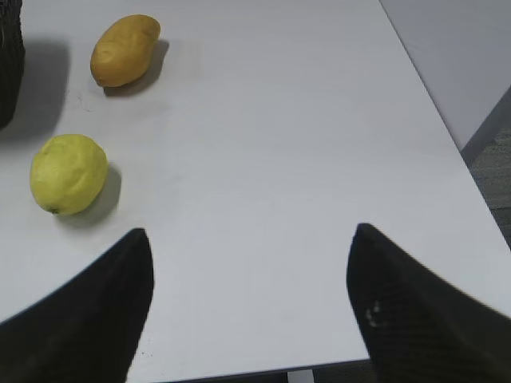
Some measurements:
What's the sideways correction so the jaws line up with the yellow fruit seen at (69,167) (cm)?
left: 15.1 centimeters
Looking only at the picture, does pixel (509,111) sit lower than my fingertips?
no
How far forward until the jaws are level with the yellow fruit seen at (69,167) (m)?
0.210 meters
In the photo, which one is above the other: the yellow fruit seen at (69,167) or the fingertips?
the yellow fruit seen at (69,167)
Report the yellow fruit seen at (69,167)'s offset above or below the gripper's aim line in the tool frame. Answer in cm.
down: 5.7 centimeters
